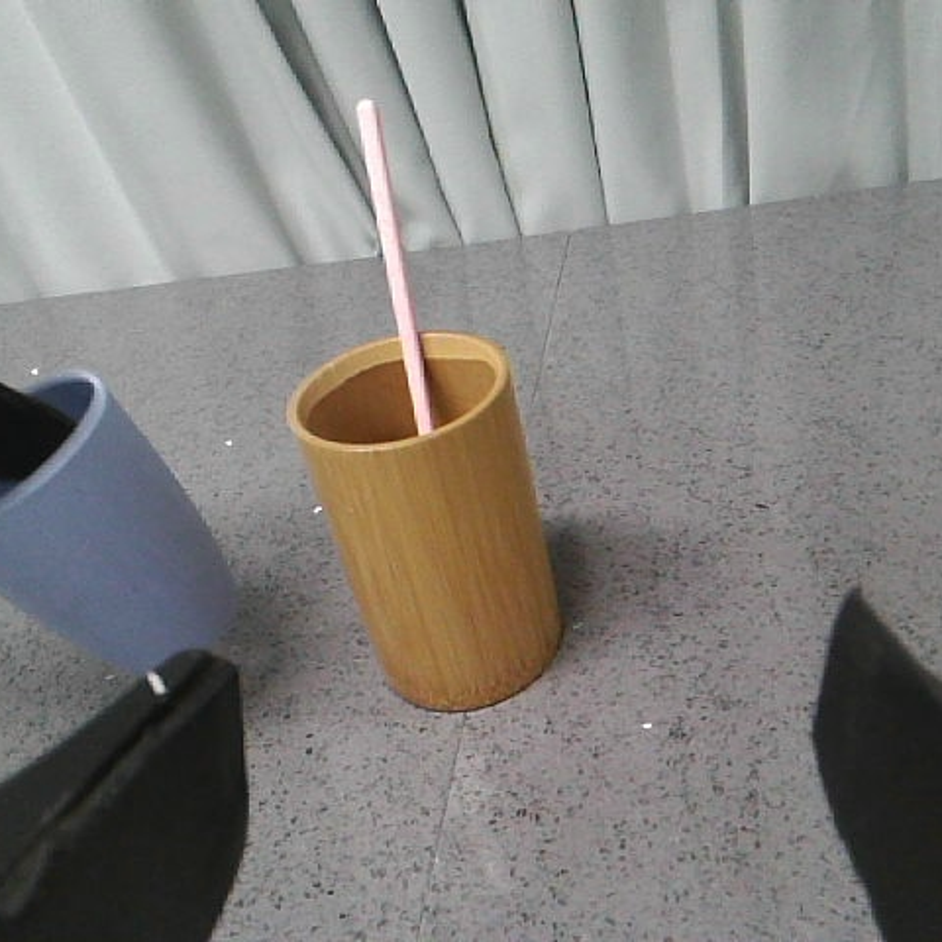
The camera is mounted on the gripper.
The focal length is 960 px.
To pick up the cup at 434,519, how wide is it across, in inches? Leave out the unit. 3.0
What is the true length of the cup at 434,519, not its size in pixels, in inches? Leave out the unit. 5.9
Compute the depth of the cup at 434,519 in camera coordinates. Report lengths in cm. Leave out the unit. 33.1
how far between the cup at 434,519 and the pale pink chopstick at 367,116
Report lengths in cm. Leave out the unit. 15.4
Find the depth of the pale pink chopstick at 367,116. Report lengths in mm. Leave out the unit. 362
